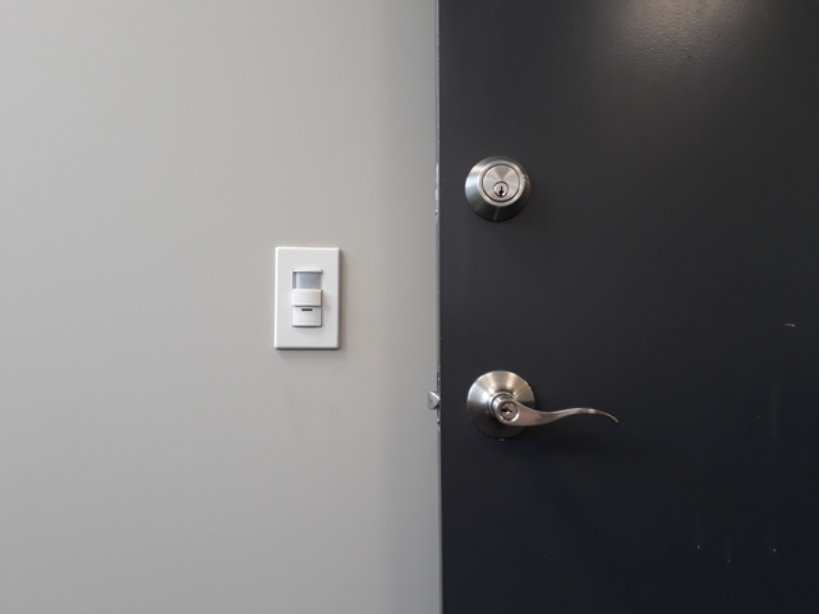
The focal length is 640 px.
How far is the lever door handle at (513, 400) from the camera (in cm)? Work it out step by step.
Edge pixels: (480, 430), (608, 413)
Actual size ≈ 11.8 cm
Apparent size = √((608 − 480)² + (430 − 413)²) = 129 px
Depth = focal length × actual size ÷ apparent size = 640 × 11.8 ÷ 129 = 58.5 cm
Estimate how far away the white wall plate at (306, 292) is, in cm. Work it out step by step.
Edge pixels: (307, 247), (306, 349)
Actual size ≈ 11.8 cm
Apparent size = √((307 − 306)² + (349 − 247)²) = 102 px
Depth = focal length × actual size ÷ apparent size = 640 × 11.8 ÷ 102 = 74.0 cm
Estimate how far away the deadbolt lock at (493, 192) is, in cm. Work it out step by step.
Edge pixels: (464, 189), (530, 189)
Actual size ≈ 6.4 cm
Apparent size = 530 − 464 = 66 px
Depth = focal length × actual size ÷ apparent size = 640 × 6.4 ÷ 66 = 62.1 cm
